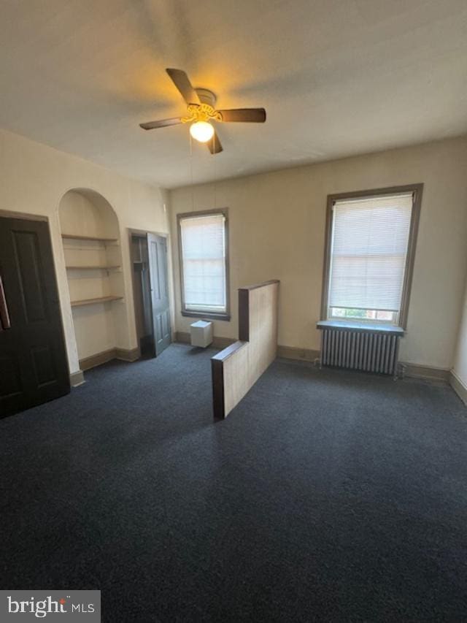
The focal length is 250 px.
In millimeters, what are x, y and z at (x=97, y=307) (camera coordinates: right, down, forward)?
(-2154, -69, 3930)

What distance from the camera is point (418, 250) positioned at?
3109 mm

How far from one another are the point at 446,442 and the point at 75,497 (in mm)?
2970

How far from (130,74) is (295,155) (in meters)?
2.12

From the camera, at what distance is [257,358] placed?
10.8 ft

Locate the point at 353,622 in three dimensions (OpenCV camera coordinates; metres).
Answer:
(0.52, 1.36, 1.08)

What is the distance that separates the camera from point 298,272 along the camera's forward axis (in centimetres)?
384

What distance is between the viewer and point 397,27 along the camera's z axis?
1.46 metres

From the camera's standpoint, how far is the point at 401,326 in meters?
3.34

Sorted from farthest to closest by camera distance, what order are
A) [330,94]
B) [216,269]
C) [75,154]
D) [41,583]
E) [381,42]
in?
[216,269], [75,154], [330,94], [381,42], [41,583]

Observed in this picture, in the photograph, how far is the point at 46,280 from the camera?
283 cm

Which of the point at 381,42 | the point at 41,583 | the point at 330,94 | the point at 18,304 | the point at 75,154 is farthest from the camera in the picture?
the point at 75,154

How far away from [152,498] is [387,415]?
2.32 meters

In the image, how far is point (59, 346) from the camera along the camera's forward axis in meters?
2.99

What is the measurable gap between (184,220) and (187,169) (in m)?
1.10

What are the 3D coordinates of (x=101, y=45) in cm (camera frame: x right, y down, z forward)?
(-83, -167, 156)

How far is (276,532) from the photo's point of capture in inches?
57.6

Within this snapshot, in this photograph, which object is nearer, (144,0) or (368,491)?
(144,0)

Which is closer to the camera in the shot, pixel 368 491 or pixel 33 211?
pixel 368 491

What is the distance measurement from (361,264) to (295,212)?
1210 mm

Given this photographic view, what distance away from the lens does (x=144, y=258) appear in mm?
4340

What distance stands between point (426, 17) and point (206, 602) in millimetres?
3250

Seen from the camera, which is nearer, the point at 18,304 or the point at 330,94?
the point at 330,94
